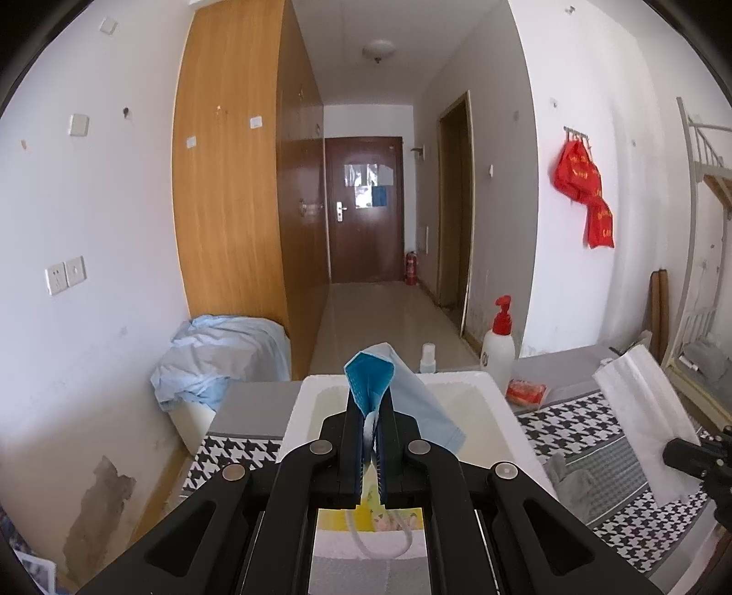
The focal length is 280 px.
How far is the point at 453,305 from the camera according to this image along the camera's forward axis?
2910 millimetres

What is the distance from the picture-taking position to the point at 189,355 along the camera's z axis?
3.506 feet

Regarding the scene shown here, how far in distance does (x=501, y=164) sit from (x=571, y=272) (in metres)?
0.775

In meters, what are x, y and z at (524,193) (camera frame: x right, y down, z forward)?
(0.842, -0.672, 1.247)

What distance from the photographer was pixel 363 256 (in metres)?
3.823

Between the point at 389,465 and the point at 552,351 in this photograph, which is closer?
the point at 389,465

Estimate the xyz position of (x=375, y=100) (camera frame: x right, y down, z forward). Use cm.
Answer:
(10.0, -285.7, 287.9)

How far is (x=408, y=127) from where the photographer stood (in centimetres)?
317.5

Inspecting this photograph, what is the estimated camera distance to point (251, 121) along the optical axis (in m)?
1.007

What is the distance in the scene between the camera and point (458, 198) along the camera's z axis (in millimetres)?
2487

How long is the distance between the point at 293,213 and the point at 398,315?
62.60 inches

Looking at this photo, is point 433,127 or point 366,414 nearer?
point 366,414

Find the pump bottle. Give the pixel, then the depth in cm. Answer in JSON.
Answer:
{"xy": [498, 347], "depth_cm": 35.7}

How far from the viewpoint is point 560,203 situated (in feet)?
3.716

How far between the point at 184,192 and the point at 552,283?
6.574 feet

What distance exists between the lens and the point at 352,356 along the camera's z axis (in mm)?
2102

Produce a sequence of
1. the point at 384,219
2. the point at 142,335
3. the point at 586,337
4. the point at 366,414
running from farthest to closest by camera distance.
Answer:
the point at 384,219 > the point at 586,337 > the point at 142,335 > the point at 366,414

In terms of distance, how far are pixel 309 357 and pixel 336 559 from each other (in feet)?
6.192
